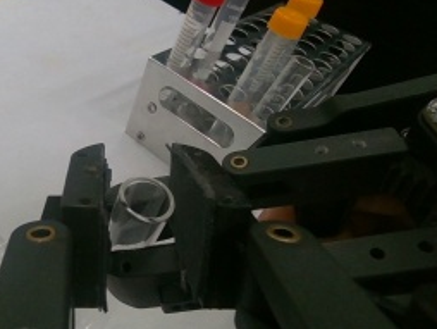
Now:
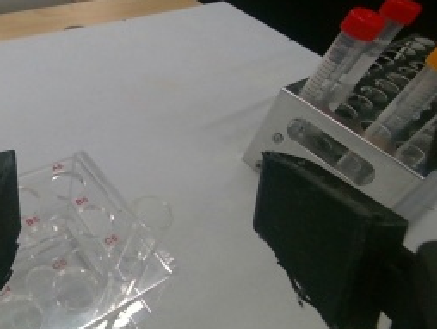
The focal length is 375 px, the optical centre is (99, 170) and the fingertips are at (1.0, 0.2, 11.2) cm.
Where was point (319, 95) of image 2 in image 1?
[182, 63]
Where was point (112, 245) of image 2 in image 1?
out of view
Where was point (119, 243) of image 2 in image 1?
out of view
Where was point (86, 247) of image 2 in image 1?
out of view
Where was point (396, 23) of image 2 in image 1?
out of view
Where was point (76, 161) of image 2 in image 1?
out of view
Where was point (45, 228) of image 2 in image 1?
out of view
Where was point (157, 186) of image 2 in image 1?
[34, 167]
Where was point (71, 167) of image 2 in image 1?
out of view
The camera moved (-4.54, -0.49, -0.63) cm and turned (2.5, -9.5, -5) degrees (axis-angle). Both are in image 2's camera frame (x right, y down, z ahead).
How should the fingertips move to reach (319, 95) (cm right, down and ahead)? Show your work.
Match in image 1: (182, 63)
Lens distortion: small
Corrected for the turn = (182, 63) rotated by (-2.5, 9.5, 5) degrees = (258, 86)
Shift in x = 258 - 319 = -61 px
Pixels from centre = 258 - 99 = 159 px
Depth = (focal length * move right - pixels from centre * move ahead) / shift = (375 * (-4.54) - 159 * (-0.63)) / (-61) = (-1702.5 - (-100.17)) / (-61) = -1602.33 / (-61) = 26.3 cm
Right of the camera = (x - centre x) * depth / focal length = (319 - 99) * 26.3 / 375 = 15.4 cm
Down from the camera = (y - centre y) * depth / focal length = (95 - 170) * 26.3 / 375 = -5.3 cm
From the fingertips = (right, down, depth) - fingertips = (15.4, -5.3, 26.3) - (1.0, 0.2, 11.2) = (14.4, -5.5, 15.1) cm
If I closed now, would that point be between the fingertips? no
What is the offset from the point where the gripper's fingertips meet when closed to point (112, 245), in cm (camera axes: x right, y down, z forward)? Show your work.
Match in image 1: out of view, so can't triangulate
Depth by eye: about 16.1 cm
Right of the camera = (x - centre x) * depth / focal length = (112 - 99) * 16.1 / 375 = 0.6 cm
Down from the camera = (y - centre y) * depth / focal length = (245 - 170) * 16.1 / 375 = 3.2 cm
From the fingertips = (right, down, depth) - fingertips = (0.6, 3.2, 16.1) - (1.0, 0.2, 11.2) = (-0.4, 3.0, 4.9) cm
If I closed now, would that point be between the fingertips? no
